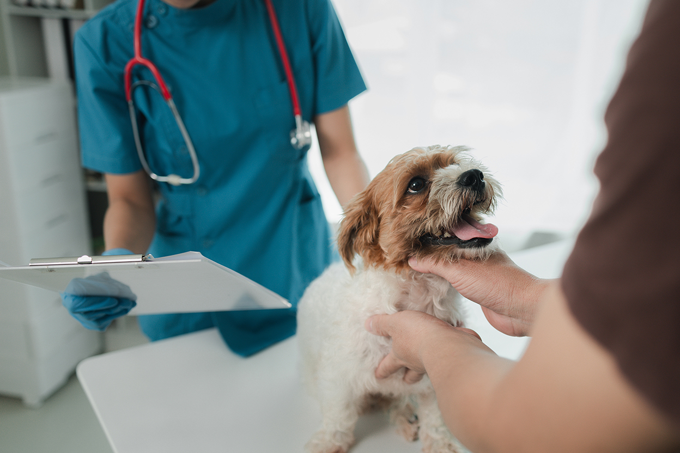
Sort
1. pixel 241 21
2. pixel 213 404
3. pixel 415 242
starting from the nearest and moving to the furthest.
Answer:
pixel 415 242, pixel 213 404, pixel 241 21

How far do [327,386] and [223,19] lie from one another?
3.07ft

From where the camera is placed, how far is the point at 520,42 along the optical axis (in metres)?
2.31

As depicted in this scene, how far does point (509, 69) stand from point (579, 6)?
0.40 metres

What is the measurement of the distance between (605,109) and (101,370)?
115 centimetres

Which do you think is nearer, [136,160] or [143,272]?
[143,272]

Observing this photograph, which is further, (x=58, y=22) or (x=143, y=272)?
(x=58, y=22)

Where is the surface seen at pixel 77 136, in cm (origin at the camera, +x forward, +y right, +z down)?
(242, -136, -47)

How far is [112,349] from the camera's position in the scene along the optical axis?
280 centimetres

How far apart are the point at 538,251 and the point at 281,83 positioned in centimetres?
100

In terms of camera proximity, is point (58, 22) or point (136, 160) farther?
point (58, 22)

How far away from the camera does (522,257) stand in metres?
1.52

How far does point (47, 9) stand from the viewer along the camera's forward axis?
7.52 ft

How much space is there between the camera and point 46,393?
2.45m

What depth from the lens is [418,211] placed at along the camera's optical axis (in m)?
0.80

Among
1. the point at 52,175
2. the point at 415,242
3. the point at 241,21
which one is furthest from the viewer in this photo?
the point at 52,175

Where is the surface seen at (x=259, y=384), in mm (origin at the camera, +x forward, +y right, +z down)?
(1057, -183, 358)

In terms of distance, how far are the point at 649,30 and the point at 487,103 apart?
2284 millimetres

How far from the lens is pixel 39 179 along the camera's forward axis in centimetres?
220

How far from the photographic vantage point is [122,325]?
2953 mm

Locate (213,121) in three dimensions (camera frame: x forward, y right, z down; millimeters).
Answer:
(1214, -329, -274)

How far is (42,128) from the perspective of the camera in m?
2.17

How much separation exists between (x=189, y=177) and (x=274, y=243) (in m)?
0.29
